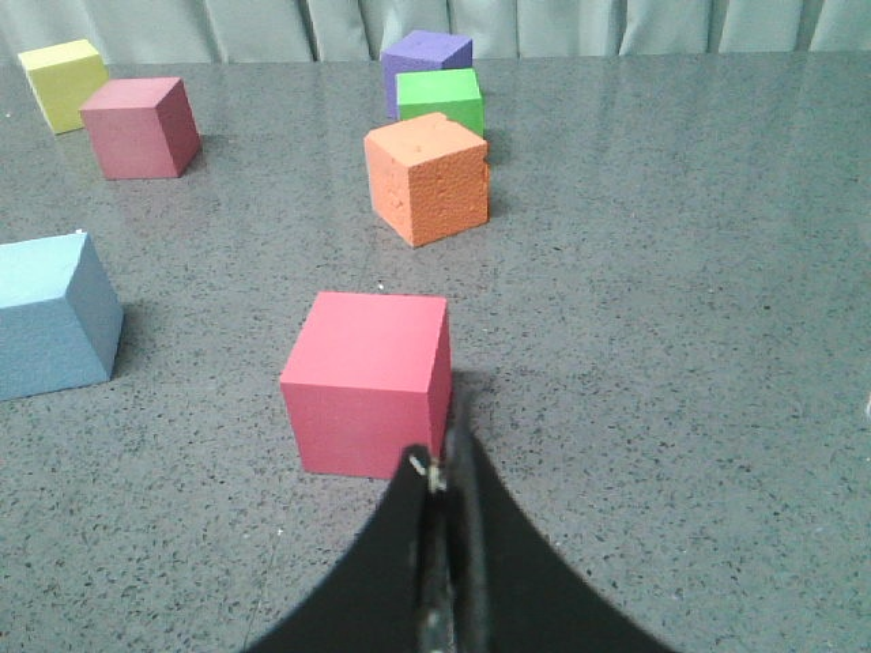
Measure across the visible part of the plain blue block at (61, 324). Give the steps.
Actual span: about 8.2 cm
Edge pixels: (61, 236), (61, 388)
Span in pixels = 388 - 236 = 152 px
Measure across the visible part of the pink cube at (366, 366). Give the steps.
Actual span: about 8.2 cm
Edge pixels: (362, 475), (369, 294)
Span in pixels = sqrt((369 - 362)^2 + (475 - 294)^2) = 181 px
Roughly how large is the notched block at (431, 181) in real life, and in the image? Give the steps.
Actual span: about 8.1 cm
Edge pixels: (416, 119), (445, 235)
Span in pixels = sqrt((445 - 416)^2 + (235 - 119)^2) = 120 px
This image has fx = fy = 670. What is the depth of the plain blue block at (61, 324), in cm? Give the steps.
Depth = focal length * actual span / span in pixels = 670 * 8.2 / 152 = 36.1 cm
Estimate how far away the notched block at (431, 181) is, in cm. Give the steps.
Depth = focal length * actual span / span in pixels = 670 * 8.1 / 120 = 45.2 cm
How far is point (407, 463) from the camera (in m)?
0.103
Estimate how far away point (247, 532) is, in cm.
28.8
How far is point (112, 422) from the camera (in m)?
0.341
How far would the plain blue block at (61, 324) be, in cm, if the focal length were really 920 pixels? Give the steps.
Depth = focal length * actual span / span in pixels = 920 * 8.2 / 152 = 49.6 cm
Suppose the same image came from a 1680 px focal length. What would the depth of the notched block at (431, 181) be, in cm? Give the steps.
Depth = focal length * actual span / span in pixels = 1680 * 8.1 / 120 = 113.4 cm
